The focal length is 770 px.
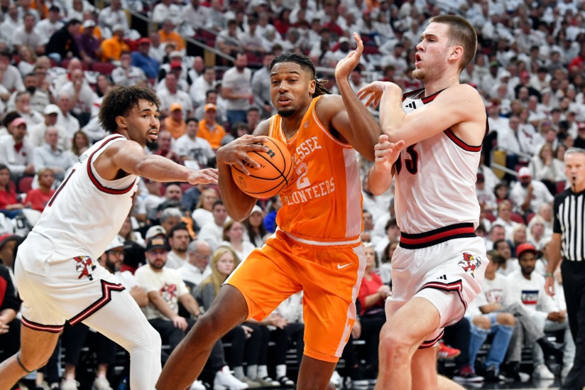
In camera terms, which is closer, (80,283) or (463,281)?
(463,281)

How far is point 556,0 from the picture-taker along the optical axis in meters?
24.1

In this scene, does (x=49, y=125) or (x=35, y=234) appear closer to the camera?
(x=35, y=234)

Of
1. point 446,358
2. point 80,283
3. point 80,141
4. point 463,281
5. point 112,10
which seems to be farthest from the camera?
point 112,10

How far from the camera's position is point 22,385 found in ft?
24.9

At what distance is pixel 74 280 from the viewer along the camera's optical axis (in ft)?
16.5

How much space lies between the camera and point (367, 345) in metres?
9.12

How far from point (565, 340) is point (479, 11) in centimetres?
1428

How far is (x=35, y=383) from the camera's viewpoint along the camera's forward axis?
7629 mm

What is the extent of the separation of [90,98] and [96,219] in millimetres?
8012

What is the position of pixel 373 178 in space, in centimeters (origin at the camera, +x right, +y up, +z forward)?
(46, 9, 434)

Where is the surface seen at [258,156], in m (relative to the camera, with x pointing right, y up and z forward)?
(-0.21, 0.23, 4.58)

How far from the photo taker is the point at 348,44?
57.1ft

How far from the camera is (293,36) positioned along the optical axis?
1755 cm

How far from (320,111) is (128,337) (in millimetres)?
1907

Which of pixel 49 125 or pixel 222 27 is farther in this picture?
pixel 222 27

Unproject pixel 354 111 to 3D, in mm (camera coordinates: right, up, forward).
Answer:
(356, 478, 4375)

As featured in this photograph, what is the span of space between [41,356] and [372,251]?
4907 mm

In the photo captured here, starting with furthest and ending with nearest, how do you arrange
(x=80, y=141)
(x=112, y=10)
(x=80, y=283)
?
(x=112, y=10) > (x=80, y=141) > (x=80, y=283)

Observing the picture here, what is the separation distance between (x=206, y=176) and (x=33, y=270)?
57.0 inches

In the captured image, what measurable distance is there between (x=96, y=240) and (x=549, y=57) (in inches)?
726

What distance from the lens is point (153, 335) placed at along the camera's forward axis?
4.99 metres

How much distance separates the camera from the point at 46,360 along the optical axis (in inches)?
211
